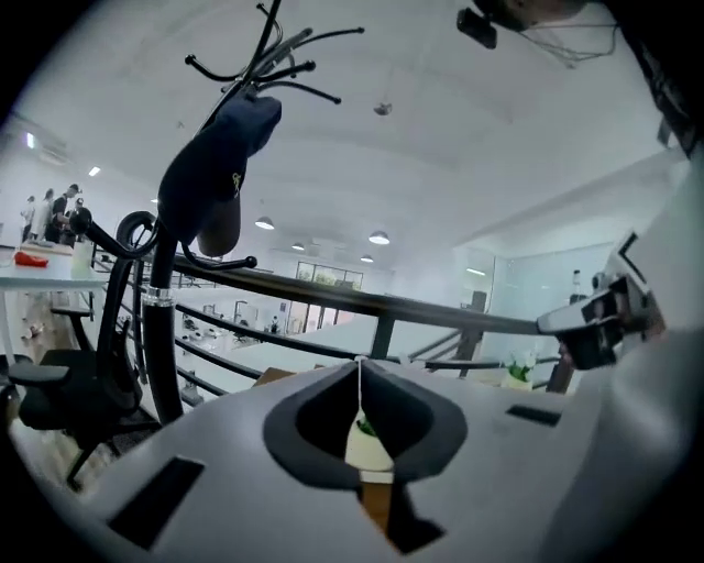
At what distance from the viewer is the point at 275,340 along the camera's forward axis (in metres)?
0.56

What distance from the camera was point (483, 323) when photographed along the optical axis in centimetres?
57.5

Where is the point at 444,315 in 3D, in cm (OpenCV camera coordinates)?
(34.0, 12.7, 56.9)

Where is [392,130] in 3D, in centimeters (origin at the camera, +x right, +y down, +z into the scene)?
(62.0, -244.6, 210.3)

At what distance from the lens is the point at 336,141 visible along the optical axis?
249.8cm

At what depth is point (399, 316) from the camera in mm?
559

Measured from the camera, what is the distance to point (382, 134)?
2223mm

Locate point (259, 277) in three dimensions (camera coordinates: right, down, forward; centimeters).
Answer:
(-33.6, -1.2, 54.3)

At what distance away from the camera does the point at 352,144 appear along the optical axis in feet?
8.28

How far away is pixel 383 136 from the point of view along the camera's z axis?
7.437 ft

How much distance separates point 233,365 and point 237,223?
60.0 centimetres

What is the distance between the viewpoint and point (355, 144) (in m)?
2.51

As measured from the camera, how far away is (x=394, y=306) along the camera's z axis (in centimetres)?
55.7
